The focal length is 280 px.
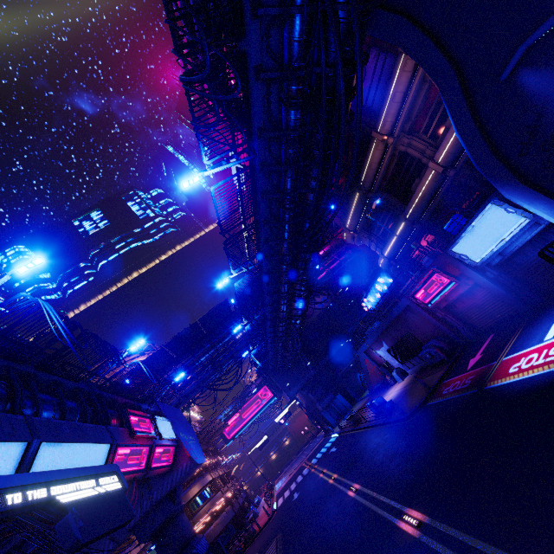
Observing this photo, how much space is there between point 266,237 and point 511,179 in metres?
10.8

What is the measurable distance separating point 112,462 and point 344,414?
3507 cm

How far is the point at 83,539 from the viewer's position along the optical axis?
5.66m

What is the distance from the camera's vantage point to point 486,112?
904 centimetres

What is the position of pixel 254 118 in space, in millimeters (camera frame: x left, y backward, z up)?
(831, -10039, 5757)

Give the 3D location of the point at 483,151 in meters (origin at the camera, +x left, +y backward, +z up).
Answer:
(-7.06, -9.47, 4.28)

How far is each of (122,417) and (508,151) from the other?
21.4 m

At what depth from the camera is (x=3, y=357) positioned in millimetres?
9578

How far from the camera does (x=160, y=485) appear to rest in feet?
66.2

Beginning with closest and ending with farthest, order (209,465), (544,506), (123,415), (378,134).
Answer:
(544,506) → (123,415) → (378,134) → (209,465)

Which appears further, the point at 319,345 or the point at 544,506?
the point at 319,345

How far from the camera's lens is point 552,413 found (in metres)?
7.25

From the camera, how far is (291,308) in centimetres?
2475

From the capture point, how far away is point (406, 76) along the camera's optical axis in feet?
53.7

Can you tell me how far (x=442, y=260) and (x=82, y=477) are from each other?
57.8 feet

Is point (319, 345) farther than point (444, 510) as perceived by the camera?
Yes

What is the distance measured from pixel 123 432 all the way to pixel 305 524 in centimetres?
1275

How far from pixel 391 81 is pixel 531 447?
63.0ft

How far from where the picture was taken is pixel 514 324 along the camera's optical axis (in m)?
14.2

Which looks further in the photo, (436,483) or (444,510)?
(436,483)

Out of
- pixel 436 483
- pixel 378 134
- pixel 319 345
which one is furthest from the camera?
pixel 319 345

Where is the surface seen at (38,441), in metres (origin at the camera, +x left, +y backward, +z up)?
(7.54, -8.76, -5.21)

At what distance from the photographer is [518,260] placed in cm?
1341
